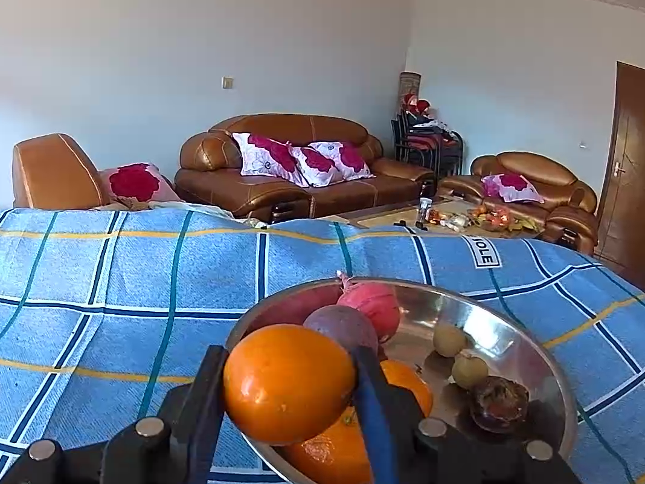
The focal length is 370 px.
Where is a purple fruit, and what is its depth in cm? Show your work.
Position in the image: (341, 328)
Endpoints: (316, 310), (378, 343)
Size in the image = sqrt((378 - 316)^2 + (343 - 310)^2) = 70 px
Actual size ≈ 4.7 cm
Depth = focal length * actual size / size in the image = 370 * 4.7 / 70 = 24.8 cm
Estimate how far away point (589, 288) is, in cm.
29.5
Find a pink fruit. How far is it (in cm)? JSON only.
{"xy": [371, 301], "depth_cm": 26.9}
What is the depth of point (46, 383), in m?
0.215
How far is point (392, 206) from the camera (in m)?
1.984
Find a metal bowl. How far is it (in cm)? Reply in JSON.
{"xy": [534, 358], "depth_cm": 22.7}
